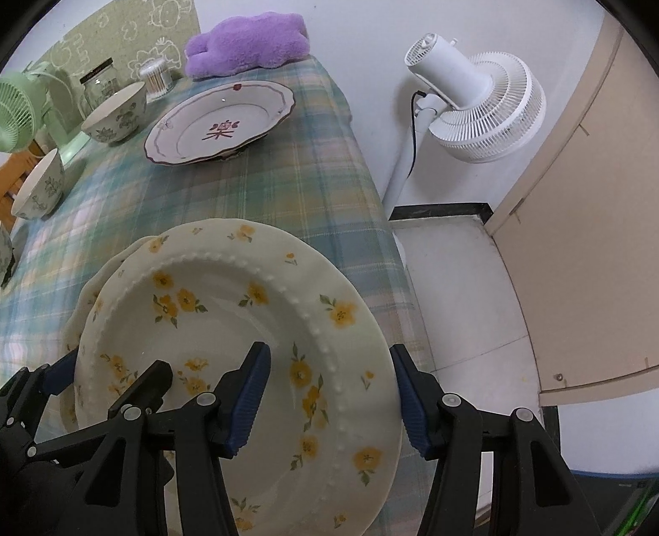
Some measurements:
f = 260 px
closer: the point at x=493, y=248 or the point at x=397, y=194 = The point at x=397, y=194.
nearer to lens (the point at x=431, y=399 / the point at x=486, y=406) = The point at x=431, y=399.
the point at x=395, y=423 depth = 84 millimeters.
the point at x=298, y=435 observed depth = 103 millimeters.
